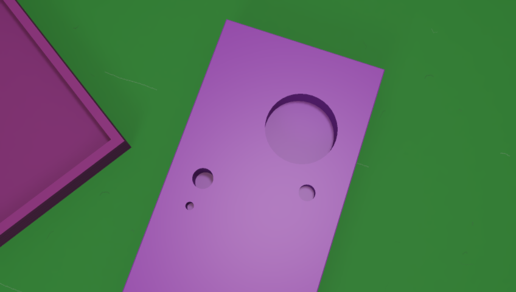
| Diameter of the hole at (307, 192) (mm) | 9 mm |
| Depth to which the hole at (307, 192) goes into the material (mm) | 6 mm |
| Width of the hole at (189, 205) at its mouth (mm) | 5 mm |
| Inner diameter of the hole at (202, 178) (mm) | 11 mm |
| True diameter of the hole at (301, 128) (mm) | 40 mm |
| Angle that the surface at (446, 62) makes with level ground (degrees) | 0° |
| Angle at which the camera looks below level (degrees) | 78° |
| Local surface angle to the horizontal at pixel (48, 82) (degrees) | 0° |
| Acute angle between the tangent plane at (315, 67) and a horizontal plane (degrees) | 0° |
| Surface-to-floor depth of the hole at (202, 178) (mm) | 14 mm |
